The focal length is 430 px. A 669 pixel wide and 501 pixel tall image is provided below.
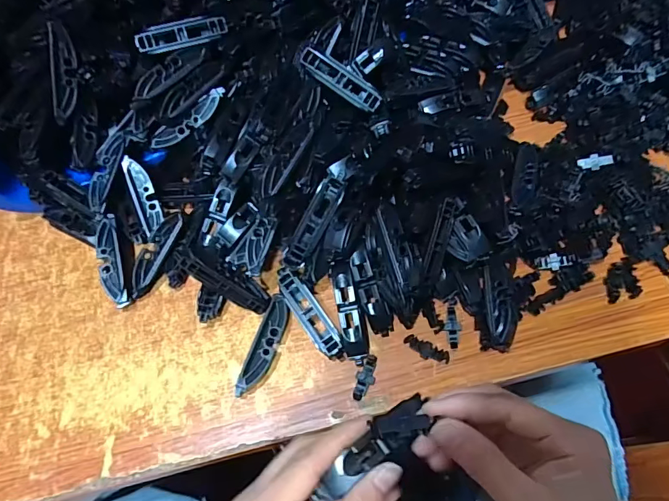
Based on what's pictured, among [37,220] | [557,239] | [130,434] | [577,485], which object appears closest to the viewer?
[577,485]

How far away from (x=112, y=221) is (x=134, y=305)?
2.92 inches

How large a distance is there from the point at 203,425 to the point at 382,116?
10.73 inches

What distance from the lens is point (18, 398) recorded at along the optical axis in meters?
0.330

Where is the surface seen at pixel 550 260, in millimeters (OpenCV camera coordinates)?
(178, 8, 359)

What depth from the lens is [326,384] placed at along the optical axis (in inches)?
12.94

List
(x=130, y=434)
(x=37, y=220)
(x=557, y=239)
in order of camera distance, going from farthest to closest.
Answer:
(x=37, y=220) → (x=557, y=239) → (x=130, y=434)

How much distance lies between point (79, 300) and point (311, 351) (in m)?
0.202

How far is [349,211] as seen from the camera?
0.331 meters

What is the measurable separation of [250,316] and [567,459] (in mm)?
239

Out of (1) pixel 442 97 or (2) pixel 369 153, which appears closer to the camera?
(2) pixel 369 153

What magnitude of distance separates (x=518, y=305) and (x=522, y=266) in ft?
0.136

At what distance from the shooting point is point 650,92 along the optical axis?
41.0 cm

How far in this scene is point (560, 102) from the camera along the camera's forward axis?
43.4 centimetres

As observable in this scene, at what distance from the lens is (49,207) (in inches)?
15.15

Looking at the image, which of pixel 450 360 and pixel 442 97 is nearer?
pixel 450 360

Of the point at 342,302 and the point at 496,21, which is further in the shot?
the point at 496,21

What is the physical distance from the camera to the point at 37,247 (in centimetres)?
39.1

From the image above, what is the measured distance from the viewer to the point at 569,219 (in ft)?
1.168

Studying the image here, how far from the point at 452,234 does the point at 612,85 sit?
0.773 feet

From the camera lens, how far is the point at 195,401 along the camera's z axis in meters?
0.325

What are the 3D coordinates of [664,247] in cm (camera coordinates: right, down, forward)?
(28.1, -0.2, 36.9)

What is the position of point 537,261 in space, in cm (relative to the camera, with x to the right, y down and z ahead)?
(16.9, 0.9, 36.1)
